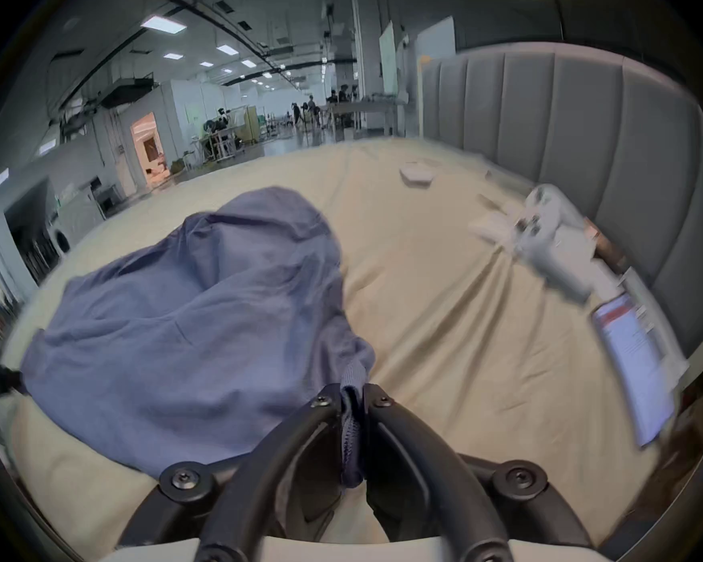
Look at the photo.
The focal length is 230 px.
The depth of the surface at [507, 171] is 44.3 centimetres.
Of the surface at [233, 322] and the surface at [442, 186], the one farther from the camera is the surface at [442, 186].
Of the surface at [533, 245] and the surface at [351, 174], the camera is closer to the surface at [533, 245].
